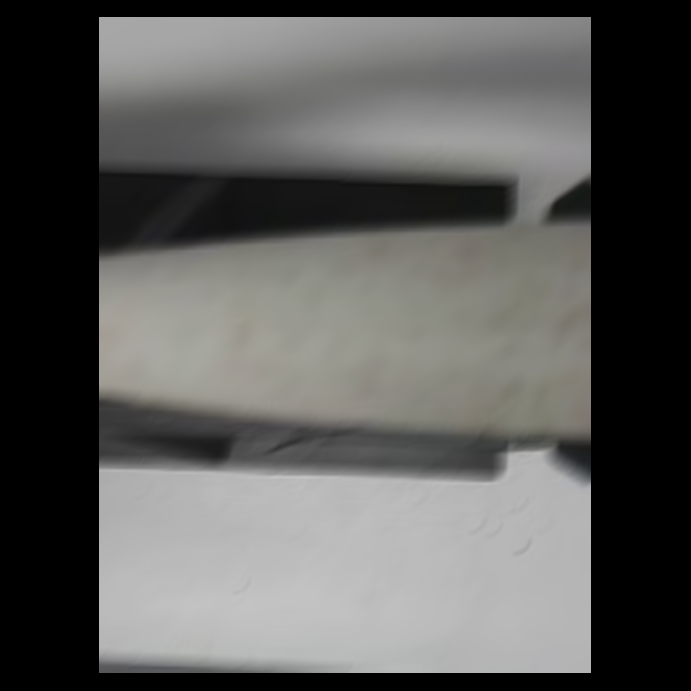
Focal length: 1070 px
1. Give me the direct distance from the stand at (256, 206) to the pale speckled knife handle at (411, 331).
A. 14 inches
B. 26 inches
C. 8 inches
C. 8 inches
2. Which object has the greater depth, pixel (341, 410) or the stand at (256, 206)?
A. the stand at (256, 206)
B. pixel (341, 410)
A. the stand at (256, 206)
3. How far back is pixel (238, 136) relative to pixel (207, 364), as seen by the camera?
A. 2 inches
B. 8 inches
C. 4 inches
B. 8 inches
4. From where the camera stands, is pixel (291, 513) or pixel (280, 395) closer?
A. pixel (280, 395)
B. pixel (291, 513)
A. pixel (280, 395)
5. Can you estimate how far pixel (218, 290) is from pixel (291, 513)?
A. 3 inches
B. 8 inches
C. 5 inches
B. 8 inches
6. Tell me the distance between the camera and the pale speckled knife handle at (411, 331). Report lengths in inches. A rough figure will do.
3 inches.
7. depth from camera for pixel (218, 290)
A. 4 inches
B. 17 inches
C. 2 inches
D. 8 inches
A. 4 inches
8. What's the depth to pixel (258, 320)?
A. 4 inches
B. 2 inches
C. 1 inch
A. 4 inches
